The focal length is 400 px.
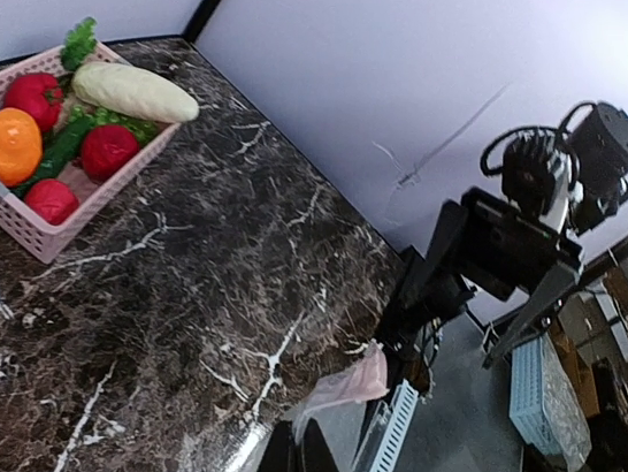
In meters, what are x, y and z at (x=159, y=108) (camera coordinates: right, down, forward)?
(-0.191, -0.158, 0.447)

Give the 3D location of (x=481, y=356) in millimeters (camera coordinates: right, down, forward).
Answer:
(381, 272, 814)

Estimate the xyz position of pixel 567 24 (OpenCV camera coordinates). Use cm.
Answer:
(47.3, -37.9, 55.0)

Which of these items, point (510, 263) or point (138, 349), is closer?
point (510, 263)

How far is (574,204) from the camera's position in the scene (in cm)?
27.9

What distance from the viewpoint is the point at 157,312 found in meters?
0.411

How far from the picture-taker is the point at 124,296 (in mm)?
396

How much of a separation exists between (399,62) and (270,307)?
52.6 cm

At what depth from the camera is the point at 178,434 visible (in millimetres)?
348

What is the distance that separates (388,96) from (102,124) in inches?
21.16

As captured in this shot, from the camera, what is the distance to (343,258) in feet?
2.266

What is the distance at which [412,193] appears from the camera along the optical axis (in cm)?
82.2

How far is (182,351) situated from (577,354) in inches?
151.50

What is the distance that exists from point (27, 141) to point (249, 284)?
0.329 metres

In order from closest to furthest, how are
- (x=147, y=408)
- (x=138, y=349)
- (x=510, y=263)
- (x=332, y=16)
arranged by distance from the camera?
(x=510, y=263) < (x=147, y=408) < (x=138, y=349) < (x=332, y=16)

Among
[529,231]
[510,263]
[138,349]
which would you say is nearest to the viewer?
[529,231]

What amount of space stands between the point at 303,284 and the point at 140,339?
10.57 inches

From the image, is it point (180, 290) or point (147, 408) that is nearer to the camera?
point (147, 408)

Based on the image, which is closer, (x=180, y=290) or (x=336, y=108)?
(x=180, y=290)

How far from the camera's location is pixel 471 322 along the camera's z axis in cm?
86.6

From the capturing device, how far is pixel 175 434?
0.346 metres

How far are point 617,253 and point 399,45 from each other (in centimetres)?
62.4

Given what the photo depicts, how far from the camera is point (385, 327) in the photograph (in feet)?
2.136
